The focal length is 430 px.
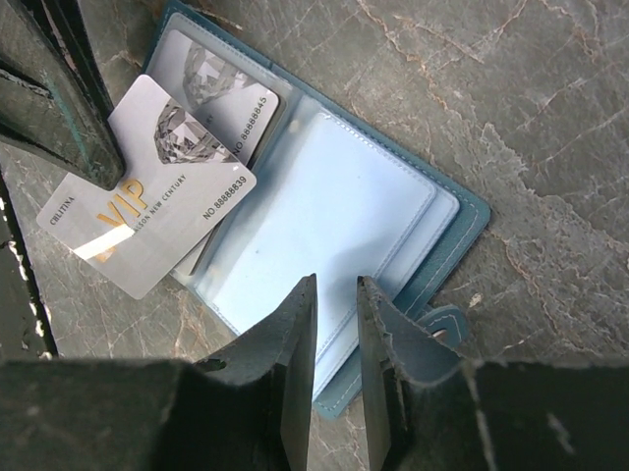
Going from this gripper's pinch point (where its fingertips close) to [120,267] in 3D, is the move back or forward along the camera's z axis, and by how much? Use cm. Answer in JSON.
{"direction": "forward", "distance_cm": 3.6}

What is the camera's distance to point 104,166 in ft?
0.523

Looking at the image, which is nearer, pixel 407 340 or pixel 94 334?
pixel 407 340

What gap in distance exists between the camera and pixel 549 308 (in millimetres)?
136

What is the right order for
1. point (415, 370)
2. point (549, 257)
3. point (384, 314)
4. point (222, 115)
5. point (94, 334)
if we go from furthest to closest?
point (94, 334)
point (222, 115)
point (549, 257)
point (384, 314)
point (415, 370)

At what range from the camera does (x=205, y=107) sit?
16.8 centimetres

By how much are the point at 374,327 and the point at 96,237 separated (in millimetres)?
136

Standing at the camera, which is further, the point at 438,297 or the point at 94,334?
the point at 94,334

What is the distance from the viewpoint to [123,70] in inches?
8.02

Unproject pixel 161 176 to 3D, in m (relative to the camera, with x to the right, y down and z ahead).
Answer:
(-0.058, -0.023, 0.165)

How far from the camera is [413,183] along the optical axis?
0.140m

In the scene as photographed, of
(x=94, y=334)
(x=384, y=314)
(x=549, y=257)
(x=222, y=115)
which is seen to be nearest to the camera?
(x=384, y=314)

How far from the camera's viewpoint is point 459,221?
13.9 centimetres

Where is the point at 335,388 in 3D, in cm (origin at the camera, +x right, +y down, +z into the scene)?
(0.9, 6.0, 16.6)

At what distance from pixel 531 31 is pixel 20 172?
258 mm

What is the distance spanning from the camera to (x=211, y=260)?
18.0cm

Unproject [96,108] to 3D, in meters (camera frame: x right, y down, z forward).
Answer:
(-0.076, -0.045, 0.154)

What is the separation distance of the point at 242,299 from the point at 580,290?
12.4 cm

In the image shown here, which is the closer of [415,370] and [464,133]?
[415,370]

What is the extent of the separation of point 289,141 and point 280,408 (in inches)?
4.45

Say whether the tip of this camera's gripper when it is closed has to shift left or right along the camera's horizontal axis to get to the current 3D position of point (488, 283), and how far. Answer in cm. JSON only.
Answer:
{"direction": "right", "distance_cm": 5.3}

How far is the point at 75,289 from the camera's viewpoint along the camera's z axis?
232mm

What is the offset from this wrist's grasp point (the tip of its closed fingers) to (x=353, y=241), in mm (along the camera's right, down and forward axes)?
(6, -15, 3)

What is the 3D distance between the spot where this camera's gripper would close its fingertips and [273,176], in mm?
48

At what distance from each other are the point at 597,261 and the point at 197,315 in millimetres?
162

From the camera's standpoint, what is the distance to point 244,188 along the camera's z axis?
161 millimetres

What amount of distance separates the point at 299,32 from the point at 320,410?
0.492 feet
